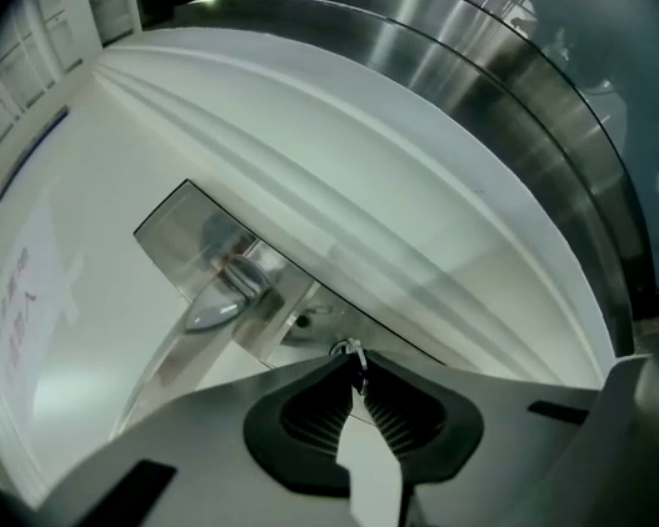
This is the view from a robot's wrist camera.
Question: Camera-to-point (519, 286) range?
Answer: 11.6 cm.

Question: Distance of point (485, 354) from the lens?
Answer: 11.7 cm.

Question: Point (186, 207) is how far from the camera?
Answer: 13.5 cm.

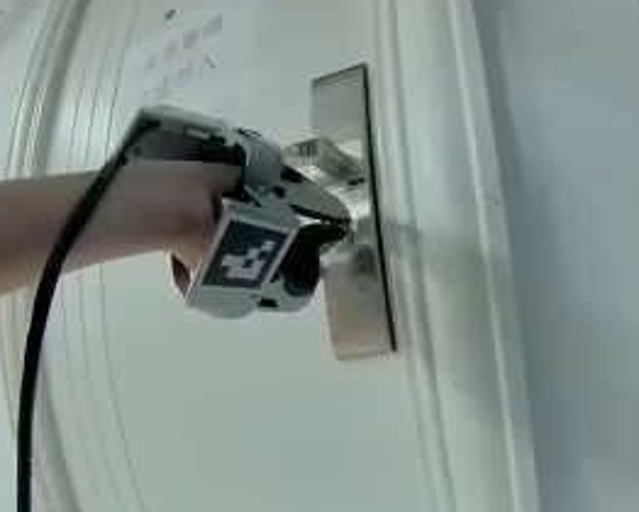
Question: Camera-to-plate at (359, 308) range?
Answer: 38.1 cm.

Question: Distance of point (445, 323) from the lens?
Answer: 29.7 cm.

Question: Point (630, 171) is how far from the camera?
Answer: 24.5 cm.

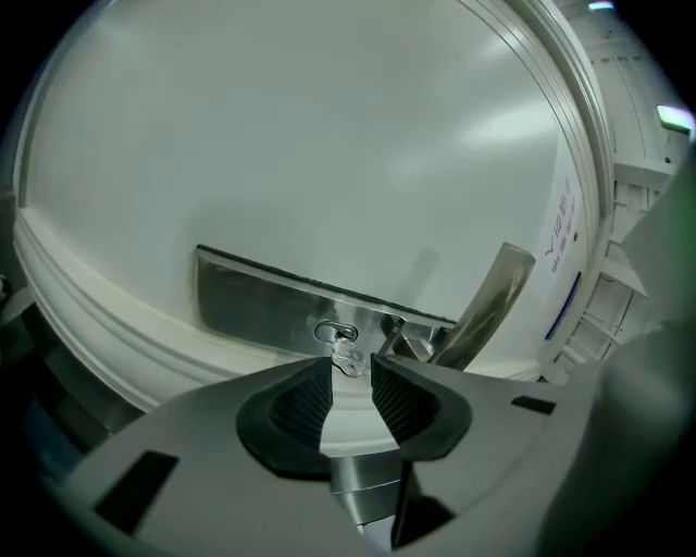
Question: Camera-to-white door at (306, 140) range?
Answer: 8.6 cm.

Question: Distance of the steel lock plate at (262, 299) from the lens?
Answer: 11.1 cm.

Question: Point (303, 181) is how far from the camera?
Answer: 9.6 cm.

